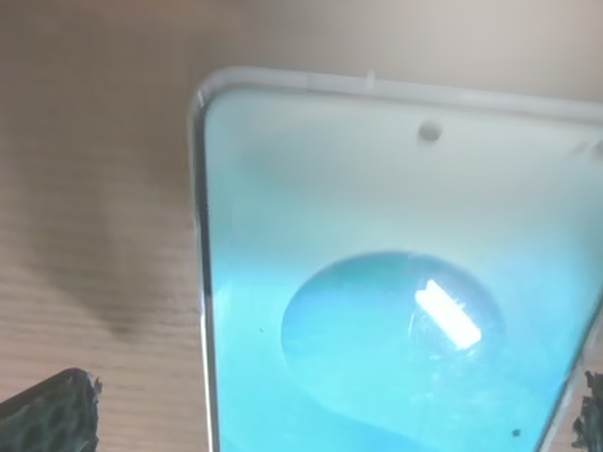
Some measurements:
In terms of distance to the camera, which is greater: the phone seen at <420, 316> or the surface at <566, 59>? the phone seen at <420, 316>
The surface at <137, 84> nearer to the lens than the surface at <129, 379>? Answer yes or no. yes
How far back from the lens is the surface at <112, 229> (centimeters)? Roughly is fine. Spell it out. ten centimetres
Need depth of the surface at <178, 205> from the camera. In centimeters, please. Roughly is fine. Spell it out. nine centimetres
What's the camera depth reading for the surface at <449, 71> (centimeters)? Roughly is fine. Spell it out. eight centimetres
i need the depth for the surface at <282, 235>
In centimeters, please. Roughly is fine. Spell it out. nine centimetres
